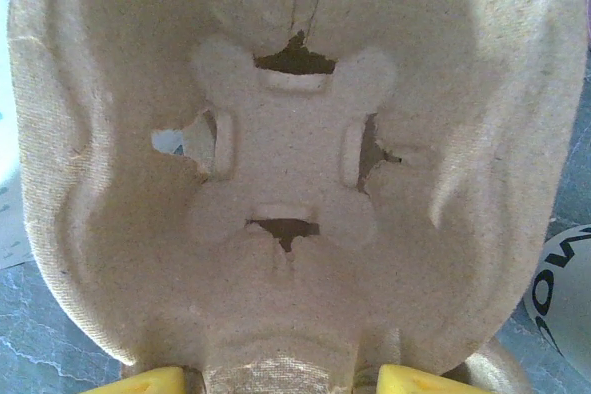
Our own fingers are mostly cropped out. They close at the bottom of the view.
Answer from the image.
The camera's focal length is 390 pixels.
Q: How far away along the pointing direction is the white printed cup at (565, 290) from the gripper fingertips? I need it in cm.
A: 5.6 centimetres
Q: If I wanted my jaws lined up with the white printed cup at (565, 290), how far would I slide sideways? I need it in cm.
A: right 11.0 centimetres
